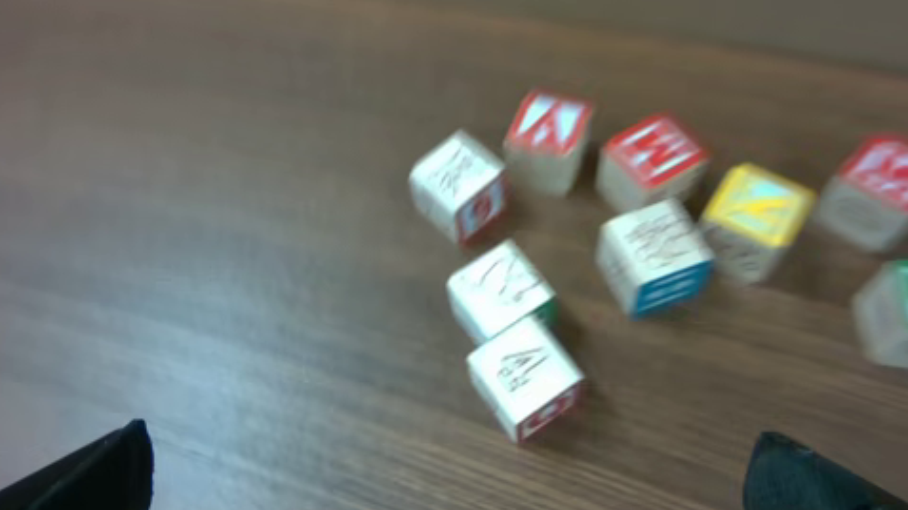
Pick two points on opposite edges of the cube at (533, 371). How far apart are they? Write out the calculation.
Real size ≈ 3.3 cm
Edges: (488, 403), (565, 350)
Size in pixels = √((565 − 488)² + (403 − 350)²) = 93 px
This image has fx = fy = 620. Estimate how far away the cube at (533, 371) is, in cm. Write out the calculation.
Depth = focal length × real size / size in pixels = 620 × 3.3 / 93 = 22.0 cm
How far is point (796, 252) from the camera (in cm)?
26.1
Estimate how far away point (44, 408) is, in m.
0.265
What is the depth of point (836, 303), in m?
0.247
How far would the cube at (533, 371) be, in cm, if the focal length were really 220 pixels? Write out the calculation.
Depth = focal length × real size / size in pixels = 220 × 3.3 / 93 = 7.8 cm
